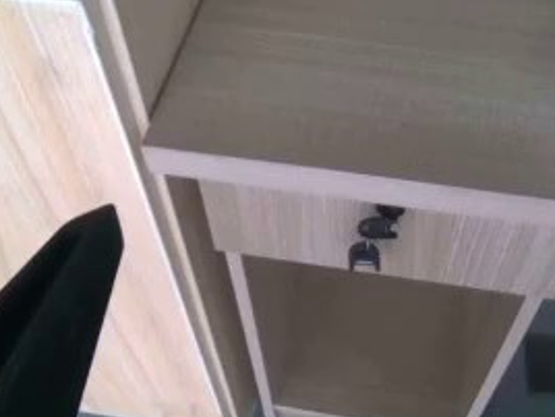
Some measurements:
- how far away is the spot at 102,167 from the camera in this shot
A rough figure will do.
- 0.52 m.
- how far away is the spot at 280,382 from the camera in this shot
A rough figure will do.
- 0.98 m.
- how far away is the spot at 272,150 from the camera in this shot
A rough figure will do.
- 0.47 m.
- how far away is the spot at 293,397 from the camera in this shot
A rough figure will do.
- 0.98 m.
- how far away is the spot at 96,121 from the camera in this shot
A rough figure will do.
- 0.47 m.
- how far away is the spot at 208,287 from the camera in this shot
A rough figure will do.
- 0.71 m.
